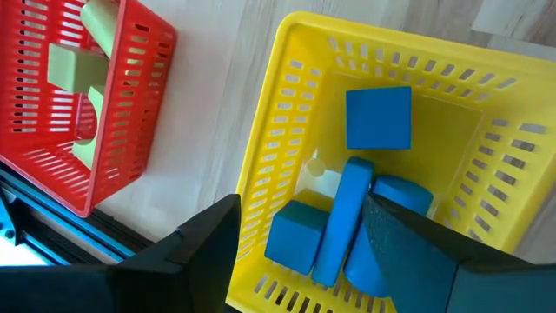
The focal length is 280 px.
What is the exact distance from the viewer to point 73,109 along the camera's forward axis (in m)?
0.254

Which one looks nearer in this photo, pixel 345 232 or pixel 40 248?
pixel 345 232

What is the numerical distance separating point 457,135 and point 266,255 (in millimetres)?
129

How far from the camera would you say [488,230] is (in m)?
0.114

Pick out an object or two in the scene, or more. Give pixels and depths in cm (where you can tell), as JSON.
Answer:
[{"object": "long bar", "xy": [341, 220], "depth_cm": 15.5}, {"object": "cube", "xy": [378, 119], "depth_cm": 13.6}, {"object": "yellow mesh tray", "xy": [287, 130]}, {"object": "red mesh tray", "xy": [130, 130]}]

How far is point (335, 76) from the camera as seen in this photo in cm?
17.0

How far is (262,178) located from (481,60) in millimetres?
105

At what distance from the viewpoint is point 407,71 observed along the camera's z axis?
13.3 cm

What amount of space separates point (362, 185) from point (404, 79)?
5.9 cm

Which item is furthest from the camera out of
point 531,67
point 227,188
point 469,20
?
point 227,188

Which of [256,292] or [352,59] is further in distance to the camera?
[256,292]

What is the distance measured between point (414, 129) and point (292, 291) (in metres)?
0.119

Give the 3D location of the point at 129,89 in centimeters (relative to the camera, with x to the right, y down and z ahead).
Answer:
(-9.8, -4.5, 18.3)

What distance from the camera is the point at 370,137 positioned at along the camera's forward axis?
0.457ft

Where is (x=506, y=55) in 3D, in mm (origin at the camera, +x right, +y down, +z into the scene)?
(76, -35, 94)

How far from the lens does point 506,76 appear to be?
0.100 meters

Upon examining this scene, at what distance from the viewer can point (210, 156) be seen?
215 mm

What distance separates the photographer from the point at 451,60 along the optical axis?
0.340ft
